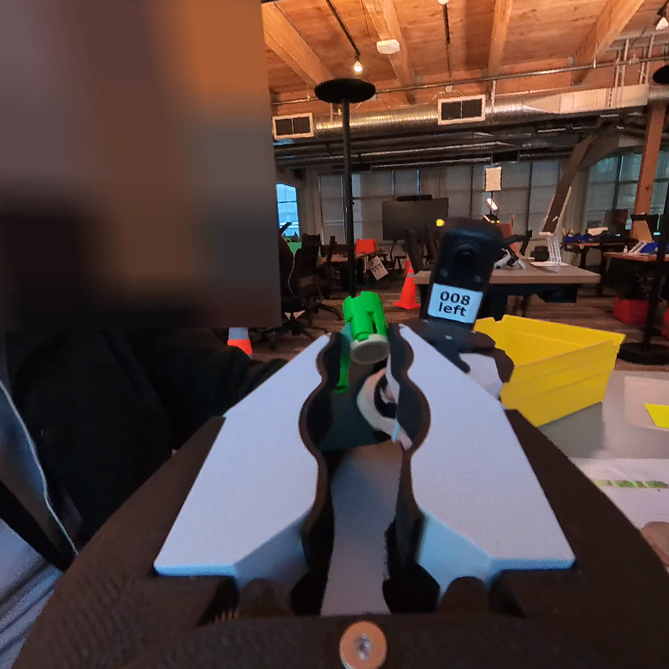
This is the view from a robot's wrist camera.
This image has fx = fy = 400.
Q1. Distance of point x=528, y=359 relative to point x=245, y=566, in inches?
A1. They're about 27.4 in apart.

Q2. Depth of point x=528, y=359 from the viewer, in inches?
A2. Roughly 26.1 in.

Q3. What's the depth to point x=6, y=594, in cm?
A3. The depth is 27.2 cm.

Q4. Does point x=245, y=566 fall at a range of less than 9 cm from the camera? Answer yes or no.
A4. Yes.

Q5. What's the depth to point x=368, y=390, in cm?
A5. Approximately 37.2 cm.

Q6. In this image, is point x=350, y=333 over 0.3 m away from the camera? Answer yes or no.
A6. No.

